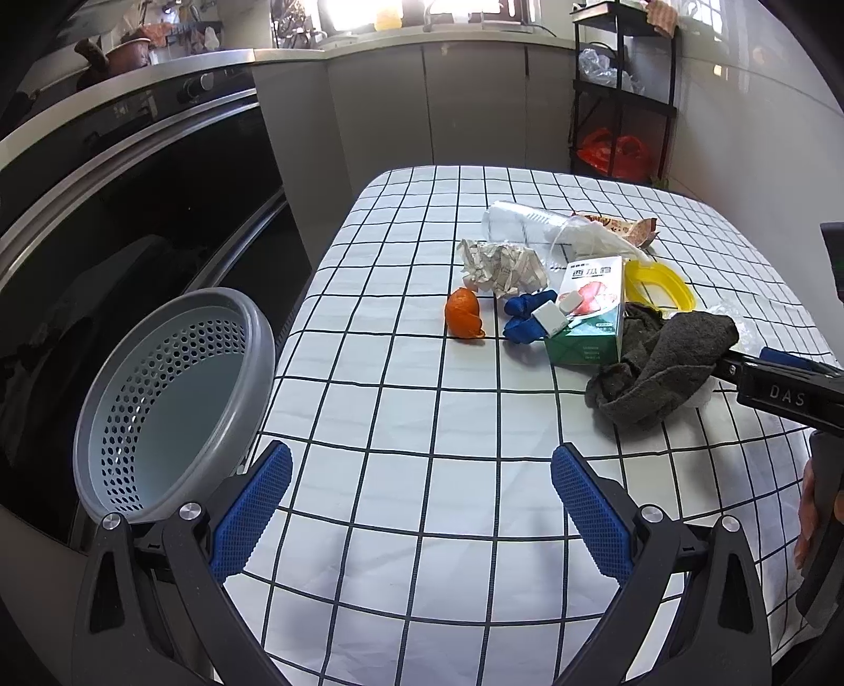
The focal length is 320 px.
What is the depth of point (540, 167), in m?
1.045
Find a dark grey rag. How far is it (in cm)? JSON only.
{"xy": [665, 370], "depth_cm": 14.8}
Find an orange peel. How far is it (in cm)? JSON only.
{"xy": [464, 315], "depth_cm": 22.9}
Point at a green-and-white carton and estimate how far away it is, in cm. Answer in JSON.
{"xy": [591, 312], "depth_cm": 19.5}
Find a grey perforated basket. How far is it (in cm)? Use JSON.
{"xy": [174, 407], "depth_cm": 33.7}
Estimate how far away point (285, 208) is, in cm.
75.6
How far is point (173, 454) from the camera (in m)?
0.326
